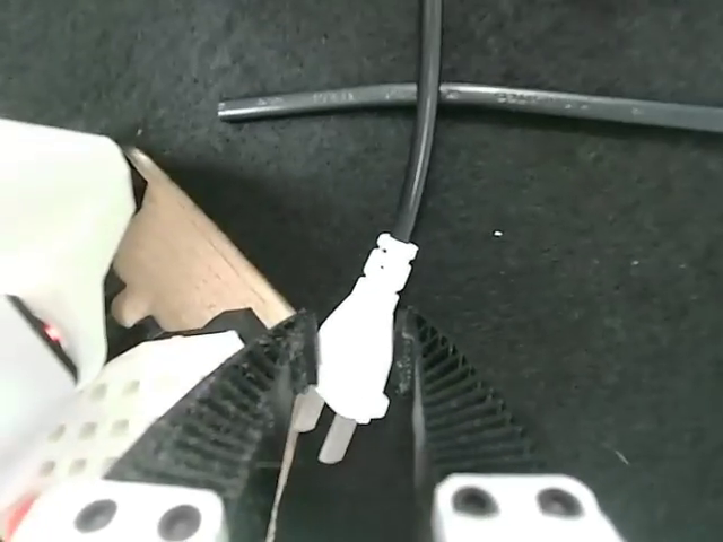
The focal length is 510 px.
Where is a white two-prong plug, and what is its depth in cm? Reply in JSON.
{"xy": [357, 332], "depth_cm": 12.5}
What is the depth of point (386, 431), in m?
0.136
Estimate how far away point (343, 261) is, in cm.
12.8
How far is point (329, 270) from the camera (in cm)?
13.0
